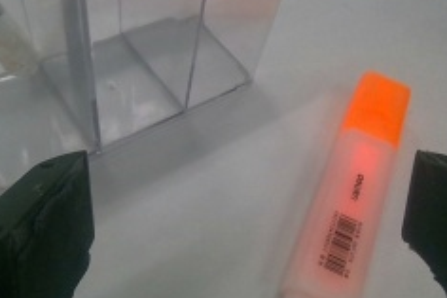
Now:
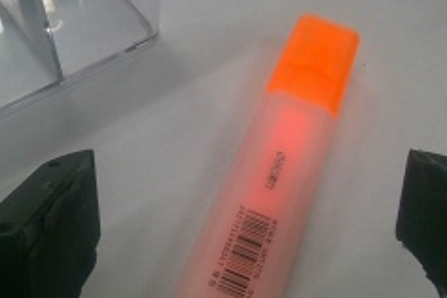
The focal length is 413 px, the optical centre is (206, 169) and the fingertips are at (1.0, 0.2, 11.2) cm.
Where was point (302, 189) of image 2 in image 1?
[377, 201]
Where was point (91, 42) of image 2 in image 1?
[204, 83]
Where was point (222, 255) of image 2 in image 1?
[325, 244]
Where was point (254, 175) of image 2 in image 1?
[342, 190]
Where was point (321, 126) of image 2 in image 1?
[386, 155]
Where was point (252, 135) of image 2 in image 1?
[336, 160]
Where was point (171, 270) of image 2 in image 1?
[278, 257]
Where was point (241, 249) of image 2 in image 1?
[338, 241]
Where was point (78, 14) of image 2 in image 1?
[192, 61]
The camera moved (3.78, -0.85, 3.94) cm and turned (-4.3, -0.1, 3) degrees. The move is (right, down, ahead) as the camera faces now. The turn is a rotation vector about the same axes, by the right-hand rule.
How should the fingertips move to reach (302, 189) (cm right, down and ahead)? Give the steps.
In image 1: (377, 201)
Lens distortion: small
With the camera's turn undone = (377, 201) rotated by (4.3, 0.1, -3) degrees = (378, 161)
Shift in x = 378 - 302 = 76 px
Pixels from centre = 378 - 206 = 172 px
Depth = (focal length × move right - pixels from centre × move ahead) / shift = (413 × 3.78 - 172 × 3.94) / 76 = (1561.14 - 677.68) / 76 = 883.46 / 76 = 11.6 cm
Right of the camera = (x - centre x) × depth / focal length = (302 - 206) × 11.6 / 413 = 2.7 cm
Down from the camera = (y - centre y) × depth / focal length = (189 - 169) × 11.6 / 413 = 0.6 cm
Offset = (right, down, depth) - fingertips = (2.7, 0.6, 11.6) - (1.0, 0.2, 11.2) = (1.7, 0.4, 0.4) cm
Between the fingers? yes
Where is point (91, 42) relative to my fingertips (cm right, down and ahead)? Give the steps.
In image 1: (204, 83)
Lens distortion: small
With the camera's turn undone = (204, 83) rotated by (4.3, 0.1, -3) degrees = (199, 50)
Shift in x = 199 - 91 = 108 px
Pixels from centre = 199 - 206 = -7 px
Depth = (focal length × move right - pixels from centre × move ahead) / shift = (413 × 3.78 - (-7) × 3.94) / 108 = (1561.14 - (-27.58)) / 108 = 1588.72 / 108 = 14.7 cm
Right of the camera = (x - centre x) × depth / focal length = (91 - 206) × 14.7 / 413 = -4.1 cm
Down from the camera = (y - centre y) × depth / focal length = (42 - 169) × 14.7 / 413 = -4.5 cm
Offset = (right, down, depth) - fingertips = (-4.1, -4.5, 14.7) - (1.0, 0.2, 11.2) = (-5.1, -4.7, 3.5) cm
Between the fingers? no
